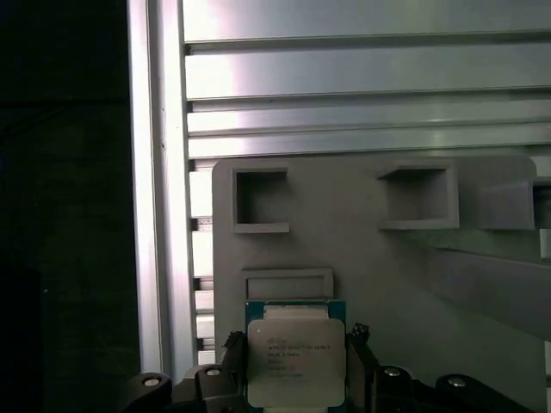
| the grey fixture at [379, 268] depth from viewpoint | 22.4 cm. |
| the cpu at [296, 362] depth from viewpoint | 14.7 cm. |
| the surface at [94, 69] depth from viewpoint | 106.4 cm. |
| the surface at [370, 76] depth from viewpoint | 23.3 cm. |
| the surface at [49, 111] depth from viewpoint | 102.8 cm. |
